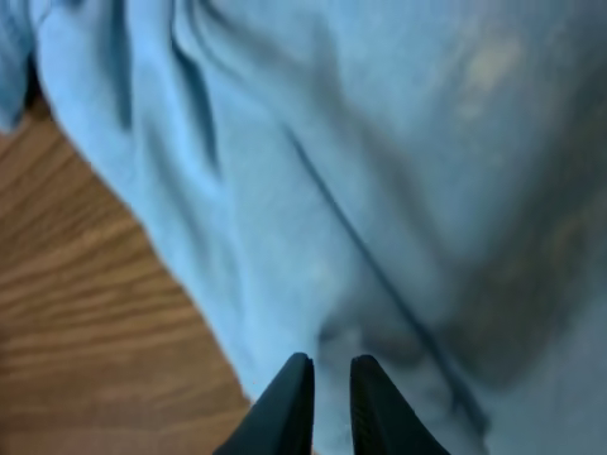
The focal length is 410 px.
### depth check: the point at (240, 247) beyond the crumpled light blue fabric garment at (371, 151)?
yes

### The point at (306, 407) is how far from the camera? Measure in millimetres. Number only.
84

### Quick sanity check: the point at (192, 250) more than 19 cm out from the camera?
no

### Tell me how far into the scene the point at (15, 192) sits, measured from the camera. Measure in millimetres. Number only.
172

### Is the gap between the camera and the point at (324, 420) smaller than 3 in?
no

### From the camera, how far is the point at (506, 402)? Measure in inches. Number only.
4.4

